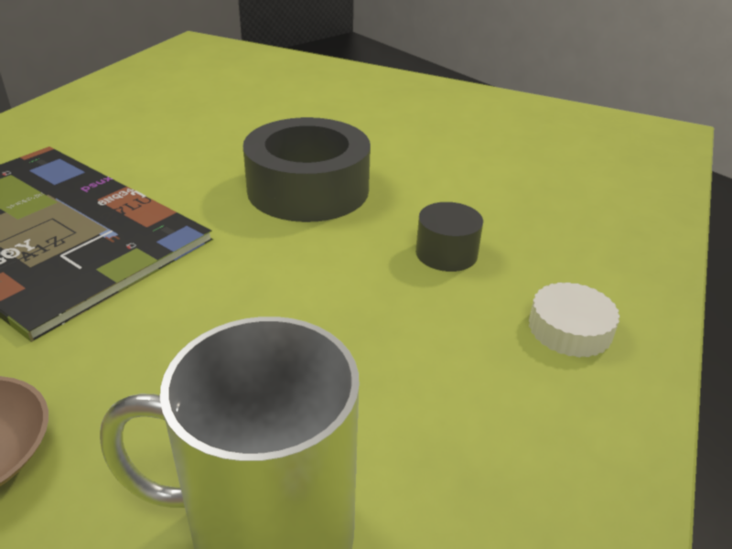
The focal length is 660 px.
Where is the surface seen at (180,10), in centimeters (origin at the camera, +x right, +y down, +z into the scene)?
(-45.5, -64.8, 163.1)

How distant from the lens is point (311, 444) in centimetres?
25.1

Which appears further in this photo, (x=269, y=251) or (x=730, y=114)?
(x=730, y=114)

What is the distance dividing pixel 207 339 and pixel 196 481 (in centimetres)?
6.3

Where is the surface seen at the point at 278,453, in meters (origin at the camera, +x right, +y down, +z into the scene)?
(-0.033, 0.067, 0.248)

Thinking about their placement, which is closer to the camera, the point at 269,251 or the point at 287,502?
the point at 287,502

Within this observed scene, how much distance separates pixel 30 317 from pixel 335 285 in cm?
21.6

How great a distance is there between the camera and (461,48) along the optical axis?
130.26 inches

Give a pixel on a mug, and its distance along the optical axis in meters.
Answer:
(253, 412), 0.342 meters

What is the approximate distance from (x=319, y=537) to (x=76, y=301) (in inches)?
10.96

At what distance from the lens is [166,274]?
20.37 inches

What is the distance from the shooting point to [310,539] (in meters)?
0.29

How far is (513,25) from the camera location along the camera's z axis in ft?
9.93

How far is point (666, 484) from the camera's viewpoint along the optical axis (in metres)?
0.38

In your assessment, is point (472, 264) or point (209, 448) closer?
point (209, 448)

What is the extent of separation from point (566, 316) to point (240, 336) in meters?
0.25

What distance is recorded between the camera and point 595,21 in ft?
8.93

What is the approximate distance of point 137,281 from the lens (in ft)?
1.67
